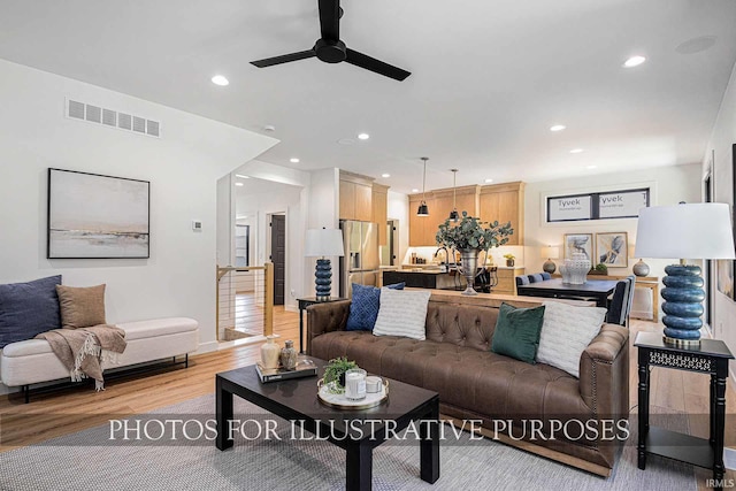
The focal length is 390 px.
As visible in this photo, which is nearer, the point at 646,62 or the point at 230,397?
the point at 230,397

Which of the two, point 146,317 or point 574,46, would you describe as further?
point 146,317

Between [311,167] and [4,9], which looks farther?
[311,167]

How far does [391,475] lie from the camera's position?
7.04 ft

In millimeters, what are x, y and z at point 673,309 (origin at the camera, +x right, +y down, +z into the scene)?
(1711, 361, 2197)

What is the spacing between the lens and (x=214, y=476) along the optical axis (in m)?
2.13

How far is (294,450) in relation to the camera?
2408 mm

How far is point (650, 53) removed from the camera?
296 centimetres

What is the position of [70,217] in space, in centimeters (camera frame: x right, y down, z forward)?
(-276, -26, 364)

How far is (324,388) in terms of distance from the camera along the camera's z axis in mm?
2123

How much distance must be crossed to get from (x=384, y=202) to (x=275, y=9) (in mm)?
6405

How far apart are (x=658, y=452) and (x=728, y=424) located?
111cm

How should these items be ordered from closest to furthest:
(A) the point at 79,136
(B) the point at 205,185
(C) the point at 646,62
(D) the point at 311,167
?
(C) the point at 646,62 → (A) the point at 79,136 → (B) the point at 205,185 → (D) the point at 311,167

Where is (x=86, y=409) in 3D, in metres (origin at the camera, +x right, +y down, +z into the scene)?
(-2.18, 1.27, 3.04)

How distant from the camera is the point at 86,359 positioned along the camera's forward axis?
3334 mm

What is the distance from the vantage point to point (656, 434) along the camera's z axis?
236cm

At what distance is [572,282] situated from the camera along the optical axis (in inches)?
214

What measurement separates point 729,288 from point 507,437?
101 inches

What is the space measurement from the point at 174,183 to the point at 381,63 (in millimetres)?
2936

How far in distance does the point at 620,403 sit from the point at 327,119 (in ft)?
12.5

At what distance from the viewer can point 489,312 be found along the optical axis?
3154mm

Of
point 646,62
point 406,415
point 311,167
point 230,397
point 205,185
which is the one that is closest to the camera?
point 406,415

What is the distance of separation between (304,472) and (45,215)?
10.7ft
